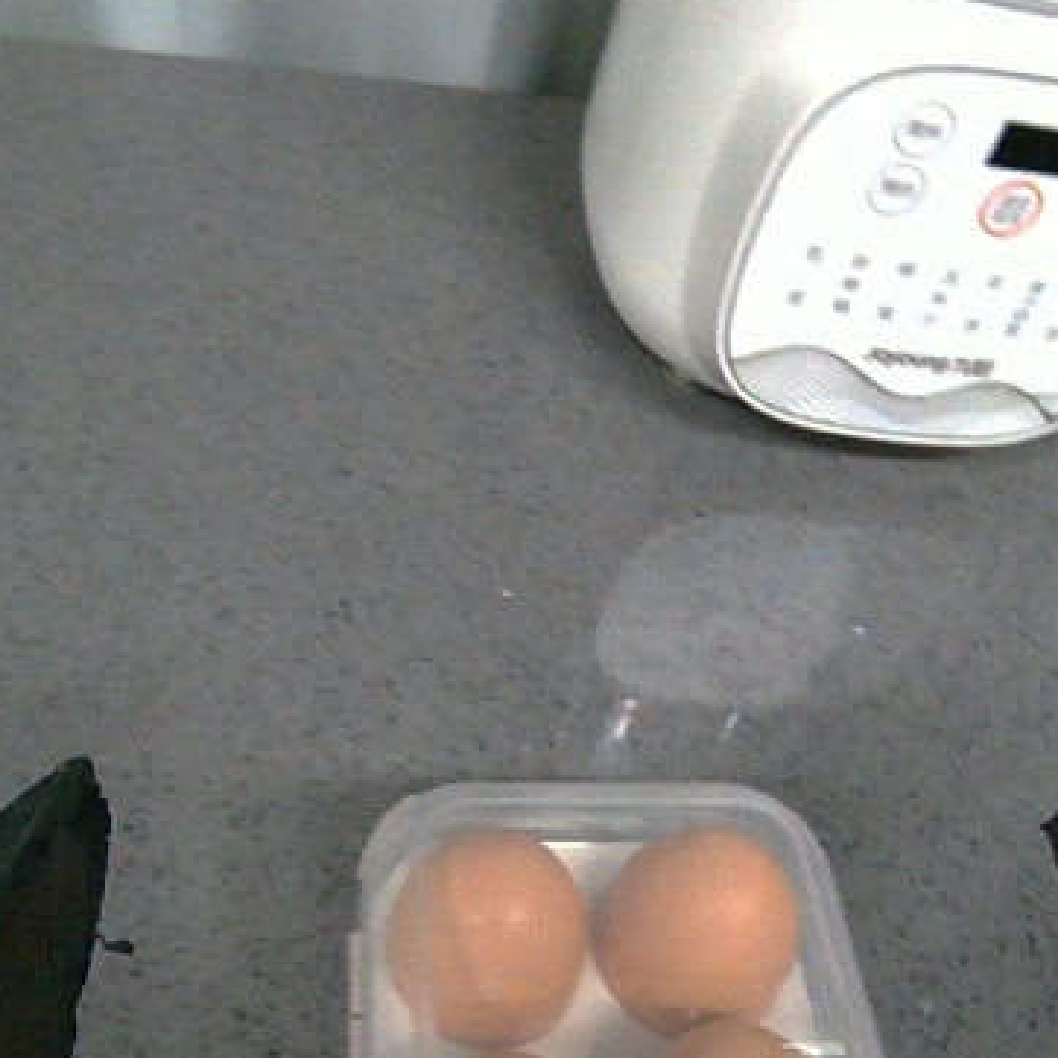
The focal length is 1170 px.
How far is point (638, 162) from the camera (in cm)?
41.0
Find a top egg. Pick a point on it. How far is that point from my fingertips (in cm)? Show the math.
Where the fingertips would meet: at (579, 804), depth ≈ 10.2 cm
Top egg: at (697, 919), depth ≈ 23.9 cm
Forward = object depth - fingertip depth = 23.9 - 10.2 = 13.7 cm
Right of the fingertips ≈ 3.6 cm
Down from the fingertips ≈ 5.3 cm
Straight-line distance = sqrt(forward^2 + right^2 + down^2) = sqrt(13.7^2 + 3.6^2 + 5.3^2) = 15.1 cm
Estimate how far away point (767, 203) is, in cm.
36.0
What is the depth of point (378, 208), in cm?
51.9
